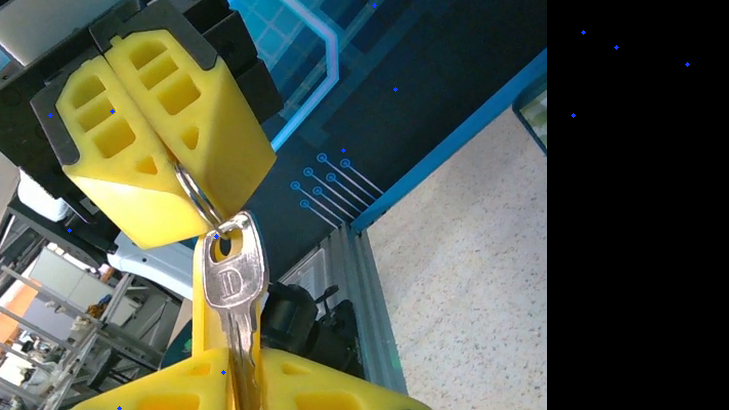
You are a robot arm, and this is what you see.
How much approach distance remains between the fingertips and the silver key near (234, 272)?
0.4 in.
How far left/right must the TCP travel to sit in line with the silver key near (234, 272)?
0.1 in left.
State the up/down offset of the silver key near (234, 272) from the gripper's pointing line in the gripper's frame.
0.8 in up.
